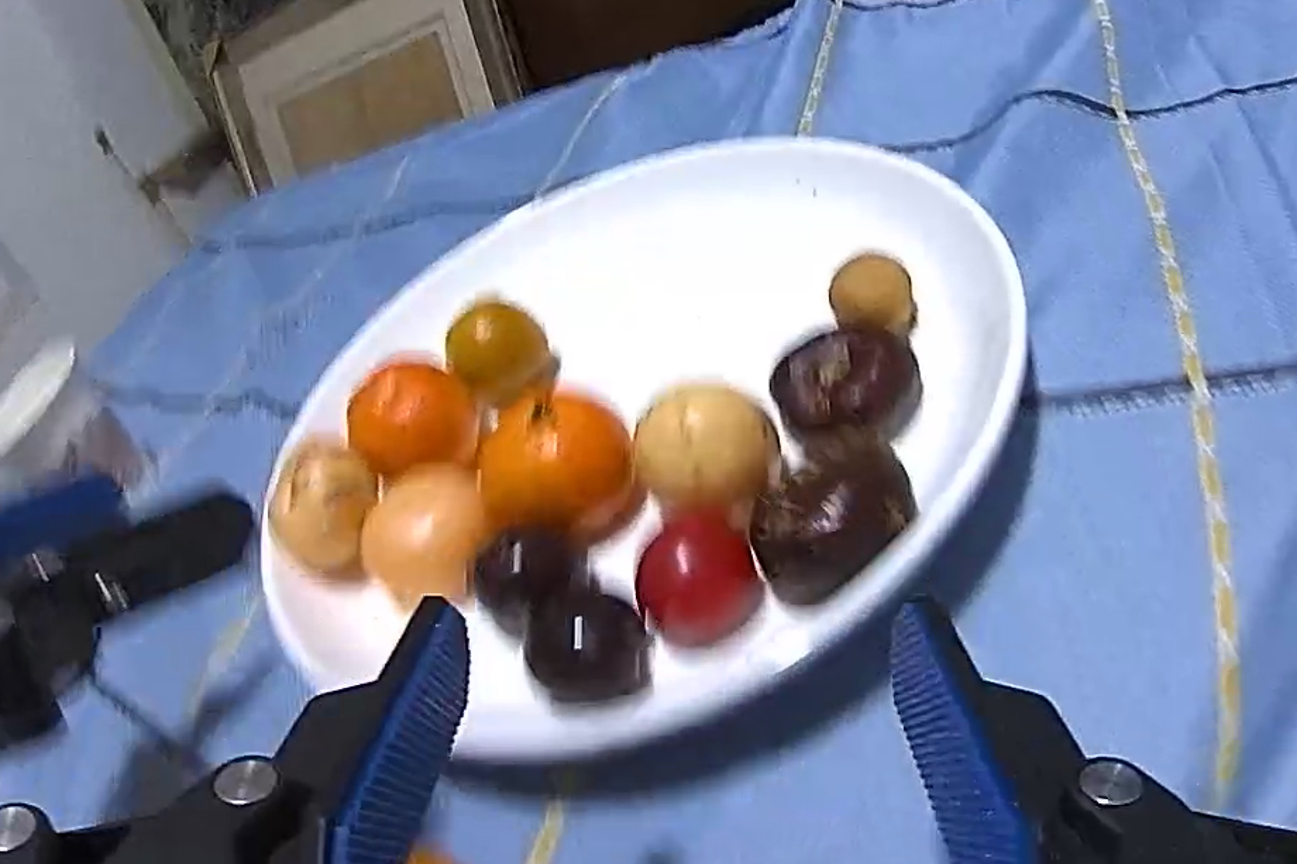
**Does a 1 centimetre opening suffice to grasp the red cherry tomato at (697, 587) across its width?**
no

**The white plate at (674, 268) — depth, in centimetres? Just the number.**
34.1

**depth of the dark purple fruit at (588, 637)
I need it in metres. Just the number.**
0.197

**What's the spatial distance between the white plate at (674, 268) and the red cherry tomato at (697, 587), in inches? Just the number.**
6.7

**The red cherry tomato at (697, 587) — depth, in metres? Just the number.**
0.199

